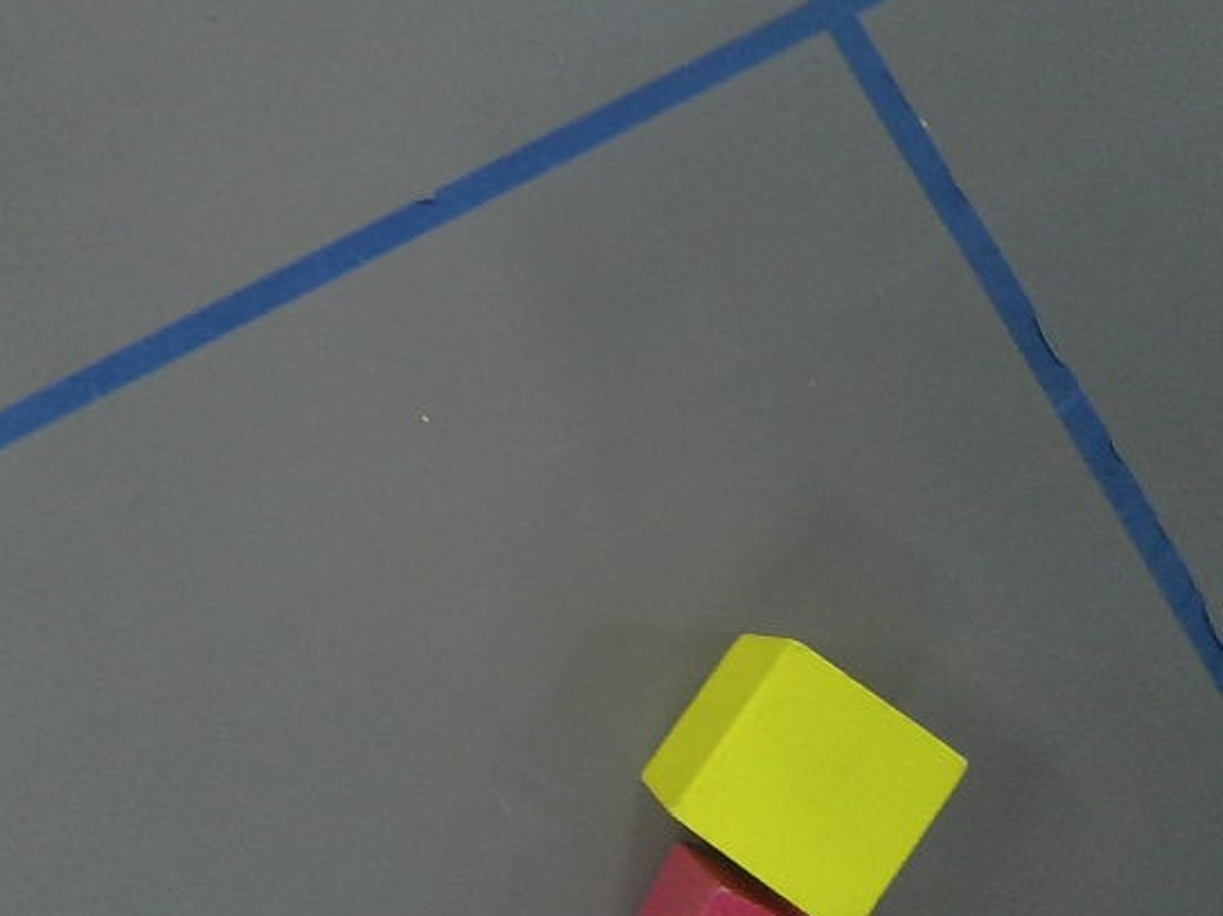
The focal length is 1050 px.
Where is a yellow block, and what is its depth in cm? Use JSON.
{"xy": [788, 765], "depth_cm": 23.4}
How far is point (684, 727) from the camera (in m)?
0.263
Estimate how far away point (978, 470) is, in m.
0.280
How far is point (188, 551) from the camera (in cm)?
27.2
